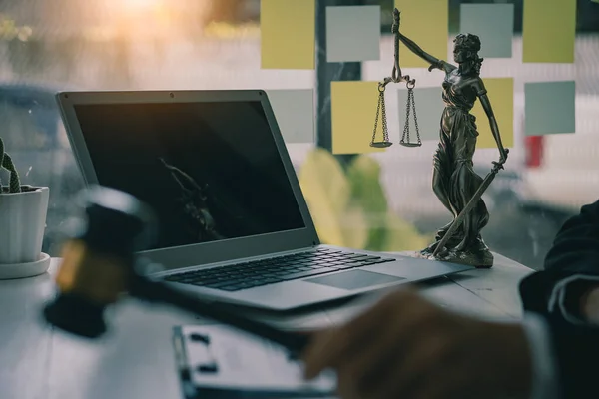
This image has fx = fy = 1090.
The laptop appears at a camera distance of 1.16 m.
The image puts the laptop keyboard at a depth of 1.07 m.
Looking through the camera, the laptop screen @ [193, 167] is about 1.15 m away.
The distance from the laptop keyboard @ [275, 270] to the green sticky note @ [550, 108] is 0.49 m.
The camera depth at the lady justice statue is 1.18 m.
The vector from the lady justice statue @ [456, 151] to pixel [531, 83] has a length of 0.24 m.
